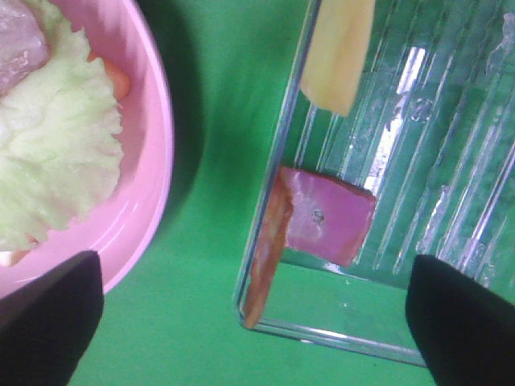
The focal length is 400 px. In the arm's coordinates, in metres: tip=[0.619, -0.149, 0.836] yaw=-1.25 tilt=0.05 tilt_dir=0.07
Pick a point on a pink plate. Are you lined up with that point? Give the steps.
Pink plate: at (118, 229)
Going straight down, the gripper lands at: (256, 261)
Offset right in the picture: about -0.064 m
Offset up in the picture: about -0.018 m (as if seen from straight overhead; perspective puts the point's pixel above the landing spot)
Picture right, in the arm's axes = (cos(yaw), sin(yaw)) = (cos(-1.25), sin(-1.25)) = (0.315, -0.949)
Picture up, in the arm's axes = (-sin(yaw), cos(yaw)) = (0.949, 0.315)
Move = offset right * picture right + offset up * picture up = -0.064 * (0.315, -0.949) + (-0.018) * (0.949, 0.315) = (-0.037, 0.055) m
Goal = tip + move = (0.619, -0.149) + (-0.037, 0.055) = (0.582, -0.094) m
Length of the move = sqrt((-0.037)^2 + 0.055^2) = 0.066 m
Lined up (within 0.02 m)? 0.066 >= 0.02, so no
